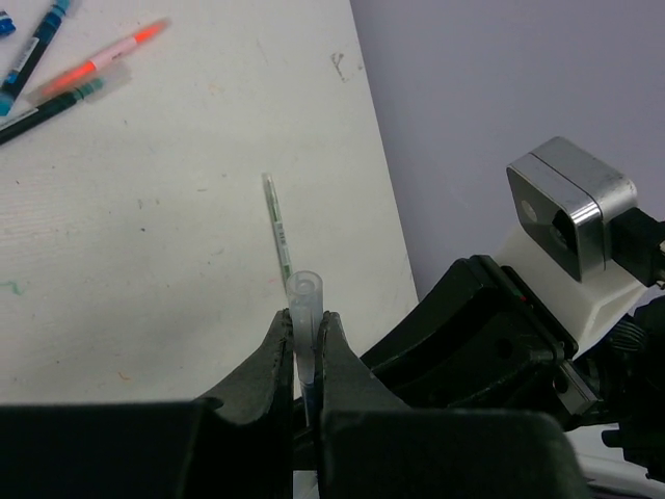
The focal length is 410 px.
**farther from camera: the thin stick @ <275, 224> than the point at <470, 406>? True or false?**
true

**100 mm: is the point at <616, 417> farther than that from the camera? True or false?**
true

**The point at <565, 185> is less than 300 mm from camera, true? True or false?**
true

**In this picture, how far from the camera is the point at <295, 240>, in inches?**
18.3 in

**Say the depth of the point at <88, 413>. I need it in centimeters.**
3.3 cm

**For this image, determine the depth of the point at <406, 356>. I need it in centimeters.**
17.9 cm

